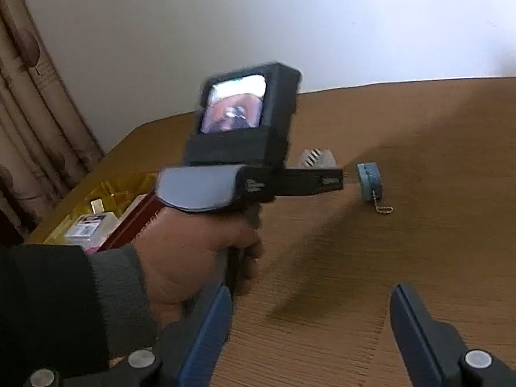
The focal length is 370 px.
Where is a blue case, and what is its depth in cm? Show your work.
Pixel: (369, 182)
Edge pixels: (363, 163), (381, 215)
Size in pixels = √((381 - 363)² + (215 - 163)²) = 55 px
Actual size ≈ 5.8 cm
Distance from the camera = focal length × actual size / size in pixels = 370 × 5.8 / 55 = 39.0 cm
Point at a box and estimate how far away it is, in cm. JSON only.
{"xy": [129, 222], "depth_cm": 41.0}
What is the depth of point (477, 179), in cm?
35.8
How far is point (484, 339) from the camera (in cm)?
22.3
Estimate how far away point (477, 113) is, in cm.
45.9
